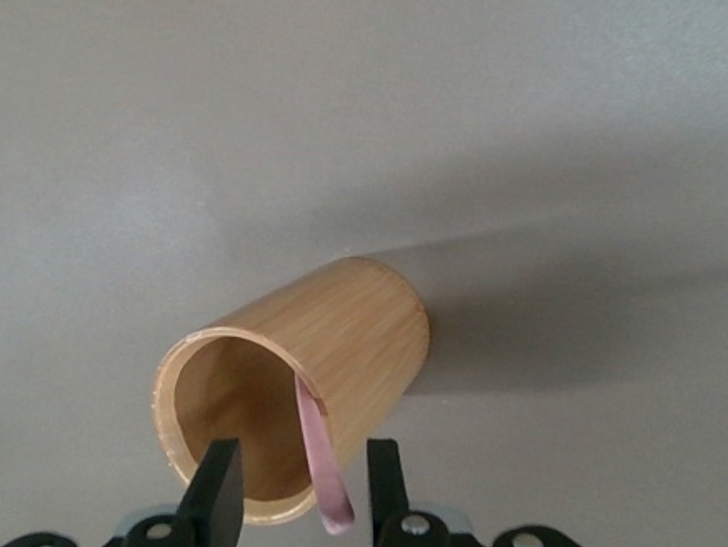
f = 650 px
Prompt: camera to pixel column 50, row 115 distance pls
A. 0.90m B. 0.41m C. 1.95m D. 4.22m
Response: B

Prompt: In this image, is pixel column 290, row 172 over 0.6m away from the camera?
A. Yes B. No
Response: B

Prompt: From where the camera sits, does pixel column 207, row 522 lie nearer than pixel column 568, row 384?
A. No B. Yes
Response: B

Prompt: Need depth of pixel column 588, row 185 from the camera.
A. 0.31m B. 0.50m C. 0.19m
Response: A

